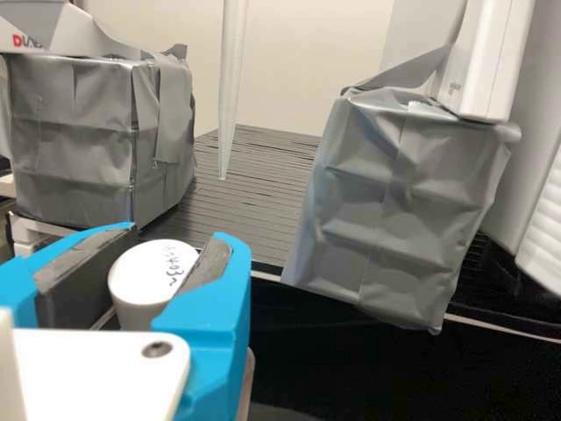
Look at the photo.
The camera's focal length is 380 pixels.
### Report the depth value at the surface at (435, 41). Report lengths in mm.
Roughly 287 mm.

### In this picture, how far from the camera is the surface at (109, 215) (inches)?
The depth is 10.3 in.

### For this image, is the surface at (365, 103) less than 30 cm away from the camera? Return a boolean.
True

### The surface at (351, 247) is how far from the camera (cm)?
It's 21.1 cm away.

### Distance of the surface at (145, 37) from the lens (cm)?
Somewhere near 68.9 cm.

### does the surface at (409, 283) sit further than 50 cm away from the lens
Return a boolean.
False

